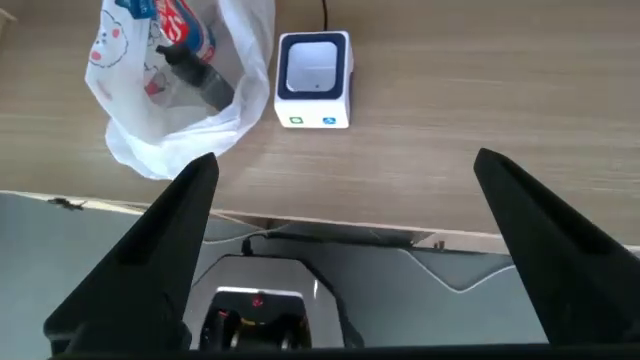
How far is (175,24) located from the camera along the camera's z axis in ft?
1.441

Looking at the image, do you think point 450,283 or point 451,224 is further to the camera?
point 450,283

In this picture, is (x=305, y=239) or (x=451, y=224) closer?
(x=451, y=224)

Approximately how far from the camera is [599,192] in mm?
380

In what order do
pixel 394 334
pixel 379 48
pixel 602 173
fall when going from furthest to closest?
1. pixel 394 334
2. pixel 379 48
3. pixel 602 173

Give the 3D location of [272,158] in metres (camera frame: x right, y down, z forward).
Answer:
(-0.065, -0.026, 0.445)

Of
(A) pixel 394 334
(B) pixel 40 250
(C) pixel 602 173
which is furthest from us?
(B) pixel 40 250

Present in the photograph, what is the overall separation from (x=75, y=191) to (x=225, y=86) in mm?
276

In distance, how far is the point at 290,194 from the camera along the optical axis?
16.82 inches

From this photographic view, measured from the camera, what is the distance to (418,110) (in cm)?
43.5

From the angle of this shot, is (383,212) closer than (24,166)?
Yes

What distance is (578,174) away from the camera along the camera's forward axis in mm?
388

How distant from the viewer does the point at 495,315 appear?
3.360 feet

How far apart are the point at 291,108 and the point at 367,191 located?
142 millimetres

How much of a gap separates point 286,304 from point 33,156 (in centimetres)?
70.1

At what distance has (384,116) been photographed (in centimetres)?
43.9

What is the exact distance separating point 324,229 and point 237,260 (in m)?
0.303

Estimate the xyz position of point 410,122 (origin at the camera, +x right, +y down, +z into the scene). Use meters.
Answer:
(0.119, -0.073, 0.432)

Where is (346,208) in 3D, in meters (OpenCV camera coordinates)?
(0.033, 0.039, 0.412)

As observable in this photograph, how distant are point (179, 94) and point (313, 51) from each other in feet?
0.740

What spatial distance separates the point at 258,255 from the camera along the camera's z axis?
1.075 meters

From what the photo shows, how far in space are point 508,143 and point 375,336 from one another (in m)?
0.852

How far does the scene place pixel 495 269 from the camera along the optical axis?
3.512ft
